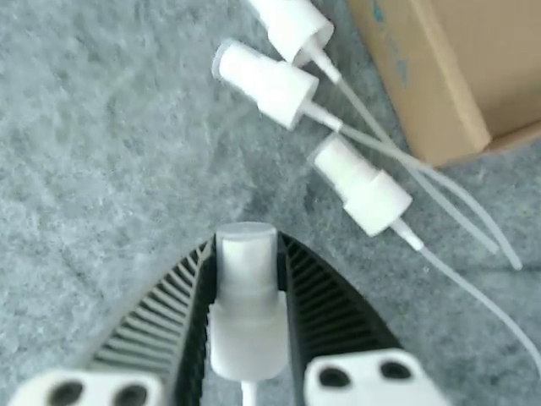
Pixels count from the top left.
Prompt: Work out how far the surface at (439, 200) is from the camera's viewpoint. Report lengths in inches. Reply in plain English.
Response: Measured from the camera, the surface at (439, 200) is 6.6 inches away.

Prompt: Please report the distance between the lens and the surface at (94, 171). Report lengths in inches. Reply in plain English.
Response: Measured from the camera, the surface at (94, 171) is 7.1 inches away.

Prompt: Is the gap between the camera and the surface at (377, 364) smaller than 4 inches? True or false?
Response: true

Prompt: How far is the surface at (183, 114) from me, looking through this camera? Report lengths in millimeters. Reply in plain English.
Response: From the lens, the surface at (183, 114) is about 177 millimeters away.

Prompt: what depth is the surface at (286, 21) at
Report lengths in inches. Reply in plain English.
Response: The surface at (286, 21) lies at roughly 6.2 inches from the camera.

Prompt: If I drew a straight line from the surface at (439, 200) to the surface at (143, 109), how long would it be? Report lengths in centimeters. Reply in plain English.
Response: The 3D distance between the surface at (439, 200) and the surface at (143, 109) comes to 14.1 centimeters.

